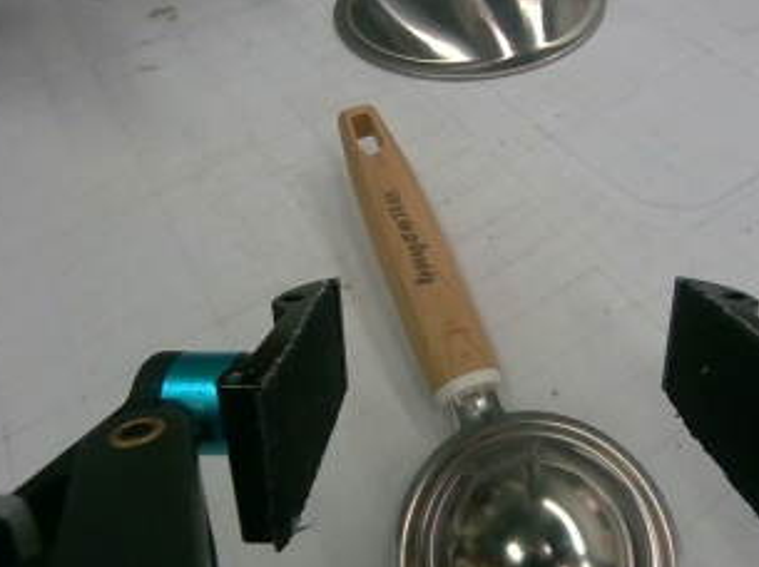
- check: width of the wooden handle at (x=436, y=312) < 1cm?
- no
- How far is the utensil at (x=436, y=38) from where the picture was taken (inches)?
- roughly 10.5in
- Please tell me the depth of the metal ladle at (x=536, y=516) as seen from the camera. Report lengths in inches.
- roughly 5.4in
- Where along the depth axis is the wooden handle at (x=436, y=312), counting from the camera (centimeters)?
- roughly 16.0cm
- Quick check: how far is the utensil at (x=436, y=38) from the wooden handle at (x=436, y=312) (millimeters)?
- roughly 169mm
